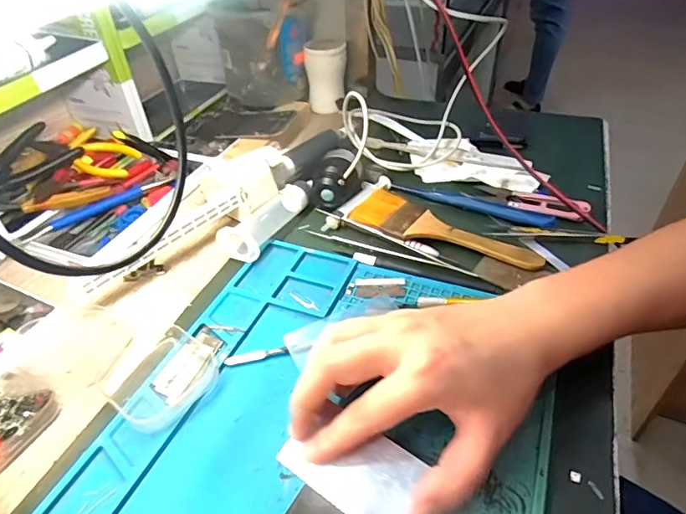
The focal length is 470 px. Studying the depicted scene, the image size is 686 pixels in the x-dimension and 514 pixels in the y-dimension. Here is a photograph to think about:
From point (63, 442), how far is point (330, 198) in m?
0.280

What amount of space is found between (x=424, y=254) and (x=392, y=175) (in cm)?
12.6

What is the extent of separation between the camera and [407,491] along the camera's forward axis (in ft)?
0.822

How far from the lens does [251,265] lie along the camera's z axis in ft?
1.298

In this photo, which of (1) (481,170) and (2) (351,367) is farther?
(1) (481,170)

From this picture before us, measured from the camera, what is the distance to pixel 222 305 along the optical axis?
0.362 m

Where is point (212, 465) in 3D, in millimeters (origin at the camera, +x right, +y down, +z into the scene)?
(-75, 119, 268)

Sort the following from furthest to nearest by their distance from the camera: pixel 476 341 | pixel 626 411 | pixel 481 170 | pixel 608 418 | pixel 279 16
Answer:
1. pixel 626 411
2. pixel 279 16
3. pixel 481 170
4. pixel 608 418
5. pixel 476 341

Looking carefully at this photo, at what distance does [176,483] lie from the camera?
0.260 m

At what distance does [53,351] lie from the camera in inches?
13.27

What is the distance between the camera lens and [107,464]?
0.271 meters

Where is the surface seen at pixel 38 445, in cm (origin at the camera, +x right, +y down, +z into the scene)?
(-18.7, 11.6, 28.8)

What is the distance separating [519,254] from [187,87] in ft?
1.829

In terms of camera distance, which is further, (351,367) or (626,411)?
(626,411)

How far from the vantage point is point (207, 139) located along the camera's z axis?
0.582 meters

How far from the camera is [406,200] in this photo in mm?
456

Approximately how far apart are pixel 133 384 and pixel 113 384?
1.5cm

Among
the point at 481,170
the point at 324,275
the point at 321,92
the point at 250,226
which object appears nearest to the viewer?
the point at 324,275

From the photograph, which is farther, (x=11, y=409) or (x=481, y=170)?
(x=481, y=170)

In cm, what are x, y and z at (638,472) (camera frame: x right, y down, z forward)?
(62.7, 45.7, 101.0)

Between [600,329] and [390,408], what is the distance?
13.1 cm

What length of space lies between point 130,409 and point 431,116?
460mm

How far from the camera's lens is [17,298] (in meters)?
0.383
